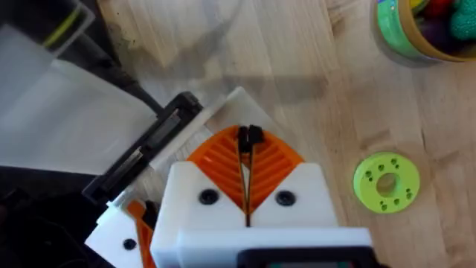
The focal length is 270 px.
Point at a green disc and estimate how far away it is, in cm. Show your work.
Position in the image: (385, 175)
Edge pixels: (353, 182), (419, 182)
Apparent span = 419 - 353 = 66 px
Physical span ≈ 8.8 cm
Depth = focal length · physical span / apparent span = 270 · 8.8 / 66 = 36.0 cm
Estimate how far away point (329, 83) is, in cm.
38.2
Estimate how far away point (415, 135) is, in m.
0.39
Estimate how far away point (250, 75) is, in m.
0.38
